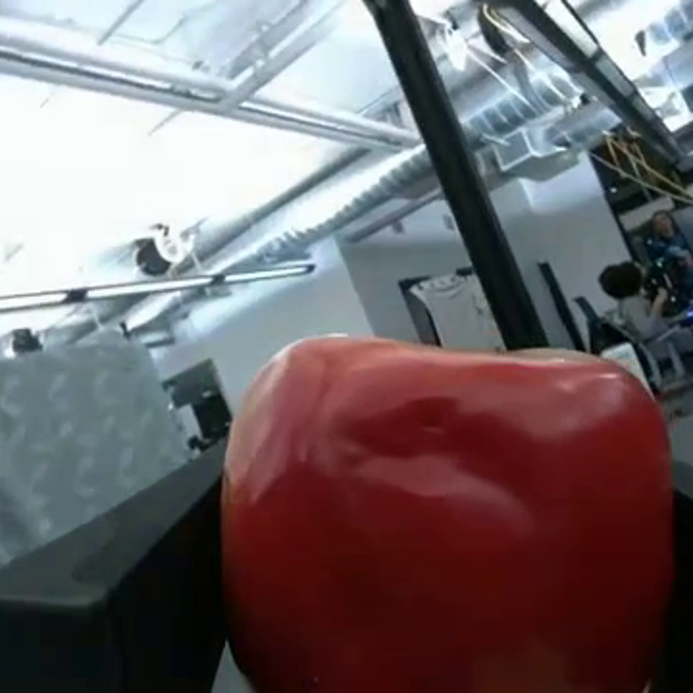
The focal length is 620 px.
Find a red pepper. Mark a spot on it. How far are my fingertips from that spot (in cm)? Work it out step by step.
Where the fingertips would meet: pixel (435, 454), depth ~ 10.9 cm
Red pepper: pixel (445, 532), depth ~ 7.3 cm
Forward = object depth - fingertip depth = 7.3 - 10.9 = -3.6 cm
Right of the fingertips ~ -0.2 cm
Down from the fingertips ~ 0.3 cm
Straight-line distance = sqrt(forward**2 + right**2 + down**2) = sqrt((-3.6)**2 + (-0.2)**2 + 0.3**2) = 3.6 cm
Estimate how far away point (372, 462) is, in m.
0.07
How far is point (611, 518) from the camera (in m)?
0.07
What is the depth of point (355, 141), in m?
4.34
